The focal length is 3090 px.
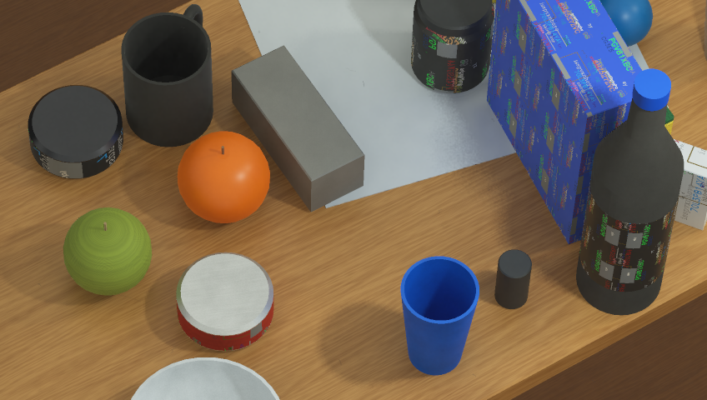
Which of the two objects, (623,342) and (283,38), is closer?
(283,38)

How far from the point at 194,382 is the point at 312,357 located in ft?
0.36

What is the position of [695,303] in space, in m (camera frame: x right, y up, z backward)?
(0.384, -0.117, -3.468)

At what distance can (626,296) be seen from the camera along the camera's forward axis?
269.8 centimetres

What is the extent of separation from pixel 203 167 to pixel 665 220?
41.2cm

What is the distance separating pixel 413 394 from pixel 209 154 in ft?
0.91

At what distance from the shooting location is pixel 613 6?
111.86 inches

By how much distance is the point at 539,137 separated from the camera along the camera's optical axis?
2734 mm

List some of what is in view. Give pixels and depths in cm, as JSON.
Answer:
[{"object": "cylinder", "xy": [513, 279], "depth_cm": 268.3}, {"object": "ball", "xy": [630, 18], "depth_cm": 283.9}]

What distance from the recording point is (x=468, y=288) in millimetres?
2636

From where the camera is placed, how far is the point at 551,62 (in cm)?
263.2

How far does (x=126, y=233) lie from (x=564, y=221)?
39.1 cm

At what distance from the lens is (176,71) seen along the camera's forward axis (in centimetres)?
284.5

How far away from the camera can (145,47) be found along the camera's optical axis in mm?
2804

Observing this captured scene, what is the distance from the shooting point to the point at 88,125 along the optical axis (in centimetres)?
278.2

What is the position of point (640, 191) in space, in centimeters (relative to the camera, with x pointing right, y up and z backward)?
(23.8, 0.7, -256.4)

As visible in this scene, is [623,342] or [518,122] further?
[623,342]

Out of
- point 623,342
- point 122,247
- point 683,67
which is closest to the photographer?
point 122,247
